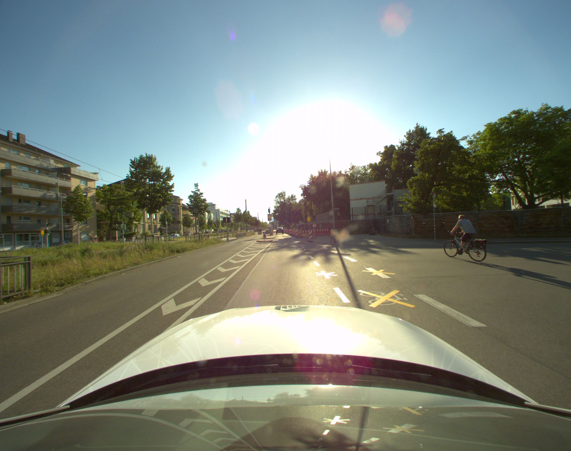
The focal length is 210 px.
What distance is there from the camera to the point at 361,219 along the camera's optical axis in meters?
38.4

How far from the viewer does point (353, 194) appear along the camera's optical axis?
127 ft

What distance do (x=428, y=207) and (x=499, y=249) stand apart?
814 centimetres

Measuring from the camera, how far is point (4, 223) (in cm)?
3244

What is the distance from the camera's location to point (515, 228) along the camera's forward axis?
656 inches

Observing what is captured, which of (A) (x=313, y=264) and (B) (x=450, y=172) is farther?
(B) (x=450, y=172)

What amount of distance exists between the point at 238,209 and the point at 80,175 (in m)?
33.1

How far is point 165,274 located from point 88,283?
198 centimetres

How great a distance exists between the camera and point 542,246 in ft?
37.6

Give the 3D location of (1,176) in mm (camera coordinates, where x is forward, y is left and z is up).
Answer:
(32410, 43685, 7104)

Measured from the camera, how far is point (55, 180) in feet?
128

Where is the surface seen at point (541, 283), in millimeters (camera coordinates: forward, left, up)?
(5201, -6135, -1412)

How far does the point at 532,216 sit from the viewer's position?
53.3 feet

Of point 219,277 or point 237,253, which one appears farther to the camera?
point 237,253

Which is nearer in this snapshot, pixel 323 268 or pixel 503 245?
pixel 323 268

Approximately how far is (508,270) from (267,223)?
33561 millimetres

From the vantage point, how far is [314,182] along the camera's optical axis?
5604cm

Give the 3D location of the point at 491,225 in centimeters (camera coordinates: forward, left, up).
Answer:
(1719, -1627, -9)

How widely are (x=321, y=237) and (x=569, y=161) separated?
2239cm

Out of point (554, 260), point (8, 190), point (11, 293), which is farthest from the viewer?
point (8, 190)

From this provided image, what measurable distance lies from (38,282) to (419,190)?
942 inches

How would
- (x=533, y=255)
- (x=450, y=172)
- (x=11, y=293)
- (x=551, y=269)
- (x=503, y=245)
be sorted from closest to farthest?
(x=11, y=293) → (x=551, y=269) → (x=533, y=255) → (x=503, y=245) → (x=450, y=172)

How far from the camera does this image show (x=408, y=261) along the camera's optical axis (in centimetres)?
858
